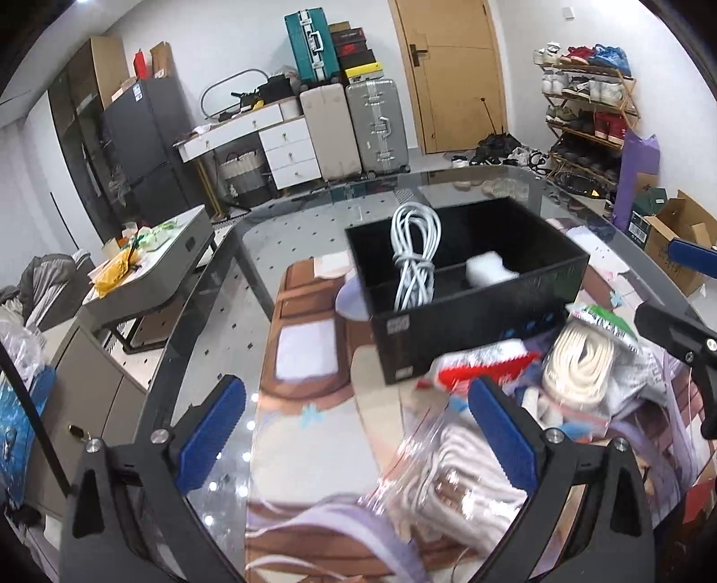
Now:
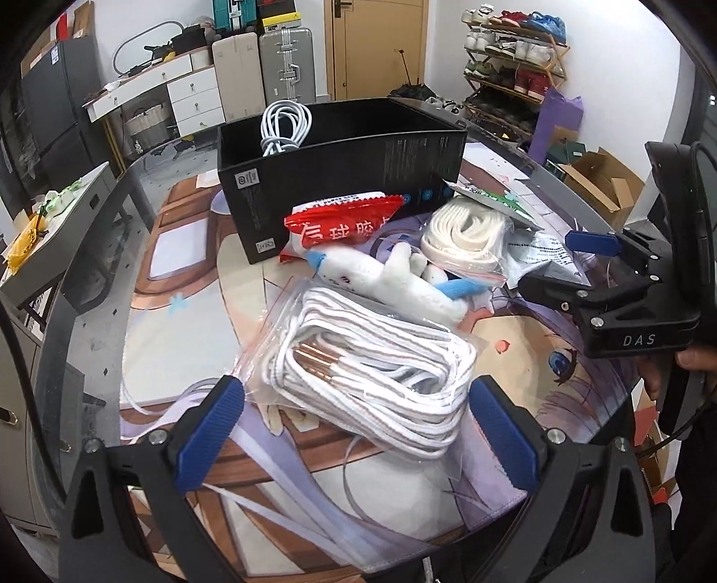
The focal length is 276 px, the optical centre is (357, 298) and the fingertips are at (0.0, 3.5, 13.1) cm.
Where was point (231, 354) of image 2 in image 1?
[371, 476]
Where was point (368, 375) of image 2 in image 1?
[489, 506]
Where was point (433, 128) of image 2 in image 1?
[561, 255]
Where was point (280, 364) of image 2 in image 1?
[423, 497]
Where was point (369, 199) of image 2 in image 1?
[513, 357]
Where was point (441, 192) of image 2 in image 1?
[560, 313]
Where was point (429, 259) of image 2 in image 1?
[550, 400]
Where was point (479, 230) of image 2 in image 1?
[592, 363]
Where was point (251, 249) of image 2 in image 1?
[389, 376]
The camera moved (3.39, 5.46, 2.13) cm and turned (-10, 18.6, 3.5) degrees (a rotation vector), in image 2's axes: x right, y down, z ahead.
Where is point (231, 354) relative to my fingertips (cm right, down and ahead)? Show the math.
Match in image 1: (371, 476)
Lens distortion: too large to triangulate
Depth ≈ 14.2 cm
Right of the camera ≈ -7.1 cm
Down from the camera ≈ 3.2 cm
From the fingertips = (right, down, depth) - fingertips = (-7.1, 3.2, 14.2) - (0.0, 3.5, 13.1) = (-7.1, -0.3, 1.1) cm
Between the fingers? no
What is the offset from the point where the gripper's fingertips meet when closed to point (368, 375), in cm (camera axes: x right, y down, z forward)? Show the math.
Match in image 1: (489, 506)
Lens distortion: too large to triangulate
Depth ≈ 11.6 cm
Right of the camera = (x - centre x) × depth / focal length = (368 - 357) × 11.6 / 276 = 0.5 cm
Down from the camera = (y - centre y) × depth / focal length = (375 - 298) × 11.6 / 276 = 3.2 cm
From the fingertips = (right, down, depth) - fingertips = (0.5, 3.2, 11.6) - (0.0, 3.5, 13.1) = (0.5, -0.3, -1.5) cm
Between the fingers? yes
